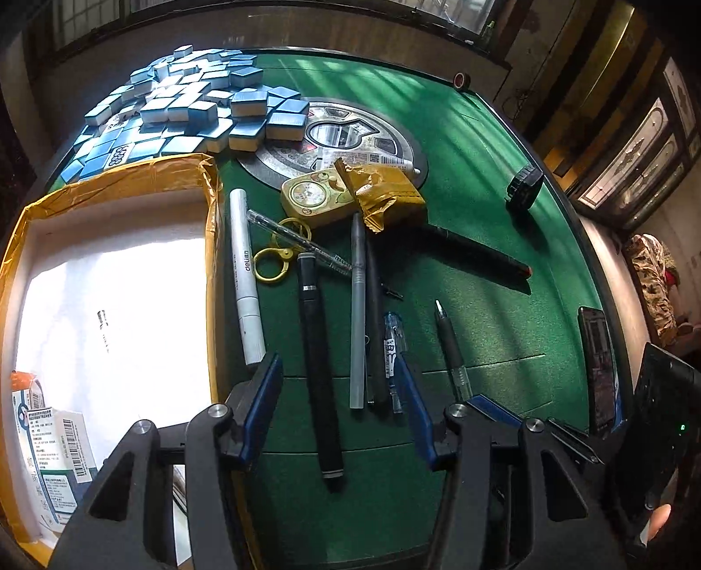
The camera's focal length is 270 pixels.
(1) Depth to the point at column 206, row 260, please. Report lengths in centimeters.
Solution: Its depth is about 13.0 cm.
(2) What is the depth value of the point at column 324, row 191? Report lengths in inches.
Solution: The depth is 8.4 in.
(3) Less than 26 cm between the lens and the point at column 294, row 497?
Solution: Yes.
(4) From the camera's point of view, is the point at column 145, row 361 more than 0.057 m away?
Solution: Yes.
